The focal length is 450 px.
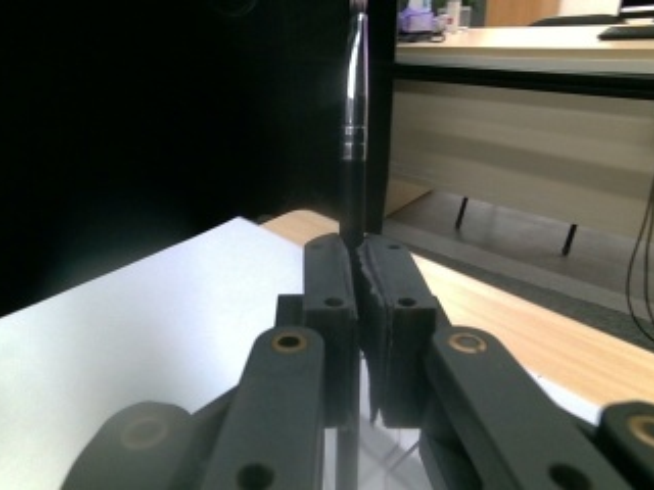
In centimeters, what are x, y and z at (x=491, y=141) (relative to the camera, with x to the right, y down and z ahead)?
(51.5, -32.5, 141.0)

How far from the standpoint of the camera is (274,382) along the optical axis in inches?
2.31

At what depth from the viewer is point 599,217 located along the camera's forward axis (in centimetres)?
128.2

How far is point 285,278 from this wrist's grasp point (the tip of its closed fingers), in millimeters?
333

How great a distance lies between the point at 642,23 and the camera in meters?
1.31

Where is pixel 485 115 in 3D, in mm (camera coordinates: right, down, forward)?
(488, -401, 1385)

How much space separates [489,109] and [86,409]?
135.7 centimetres

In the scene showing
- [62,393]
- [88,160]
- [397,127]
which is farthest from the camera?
[397,127]

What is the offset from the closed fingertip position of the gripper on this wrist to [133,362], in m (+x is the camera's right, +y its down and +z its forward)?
(-0.161, 0.089, 0.240)

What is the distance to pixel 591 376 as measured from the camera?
1.107 feet

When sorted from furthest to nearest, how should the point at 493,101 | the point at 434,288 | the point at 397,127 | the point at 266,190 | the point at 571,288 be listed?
the point at 397,127 > the point at 571,288 > the point at 493,101 > the point at 266,190 > the point at 434,288

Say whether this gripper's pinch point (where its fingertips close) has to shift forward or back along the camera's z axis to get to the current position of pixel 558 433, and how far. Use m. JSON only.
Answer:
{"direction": "back", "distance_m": 0.062}

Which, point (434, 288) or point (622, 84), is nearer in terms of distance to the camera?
point (434, 288)

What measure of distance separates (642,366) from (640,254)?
1322 millimetres

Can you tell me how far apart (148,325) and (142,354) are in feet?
0.12

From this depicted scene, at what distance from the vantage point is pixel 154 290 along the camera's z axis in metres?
0.44

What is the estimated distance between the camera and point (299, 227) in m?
0.58

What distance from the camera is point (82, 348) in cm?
37.2

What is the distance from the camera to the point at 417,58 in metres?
1.16

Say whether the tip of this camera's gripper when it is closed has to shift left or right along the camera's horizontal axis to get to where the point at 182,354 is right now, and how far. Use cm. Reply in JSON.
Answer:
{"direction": "left", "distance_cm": 12.2}

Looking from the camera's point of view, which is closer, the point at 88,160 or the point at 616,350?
the point at 616,350

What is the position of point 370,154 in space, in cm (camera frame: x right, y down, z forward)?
(12.3, -25.9, 126.8)

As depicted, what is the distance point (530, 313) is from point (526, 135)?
1079 millimetres

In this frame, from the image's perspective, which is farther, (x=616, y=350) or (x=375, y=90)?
(x=375, y=90)

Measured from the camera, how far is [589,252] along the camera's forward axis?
1648 millimetres

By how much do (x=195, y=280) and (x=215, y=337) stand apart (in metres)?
0.10

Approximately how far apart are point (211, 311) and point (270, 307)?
5.5cm
